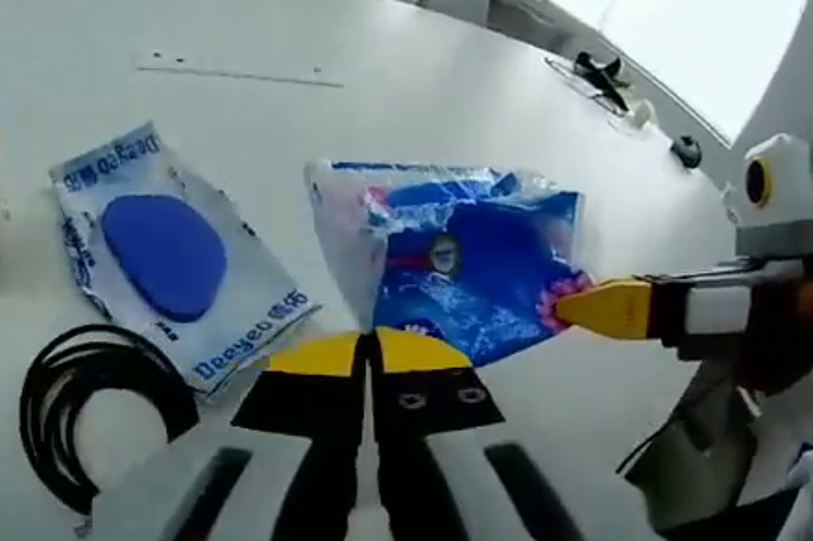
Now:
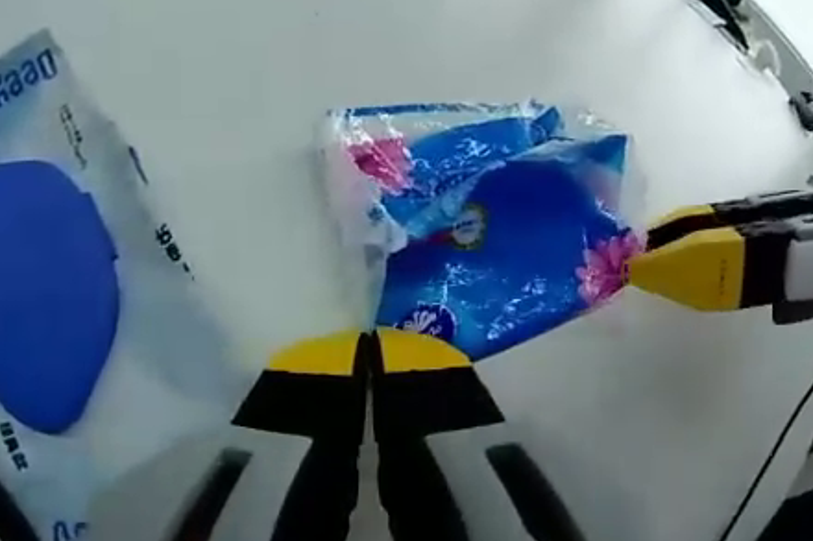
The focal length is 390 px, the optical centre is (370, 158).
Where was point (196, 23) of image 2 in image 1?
[221, 128]
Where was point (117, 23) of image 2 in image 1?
[169, 122]
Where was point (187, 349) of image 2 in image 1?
[262, 272]
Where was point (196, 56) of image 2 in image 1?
[228, 148]
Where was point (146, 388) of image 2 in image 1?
[243, 291]
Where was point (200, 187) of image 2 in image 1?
[249, 211]
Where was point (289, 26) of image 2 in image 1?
[273, 133]
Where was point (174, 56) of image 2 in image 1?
[215, 147]
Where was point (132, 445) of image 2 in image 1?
[239, 317]
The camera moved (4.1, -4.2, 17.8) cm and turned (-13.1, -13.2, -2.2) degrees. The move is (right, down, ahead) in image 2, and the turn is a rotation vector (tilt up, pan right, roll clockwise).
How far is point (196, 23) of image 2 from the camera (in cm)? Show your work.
Same point in image 1: (221, 128)
Lens distortion: too large to triangulate
Depth by eye: about 20.1 cm
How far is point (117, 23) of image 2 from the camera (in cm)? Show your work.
Same point in image 1: (169, 122)
Lens distortion: too large to triangulate
Depth by eye: about 19.0 cm
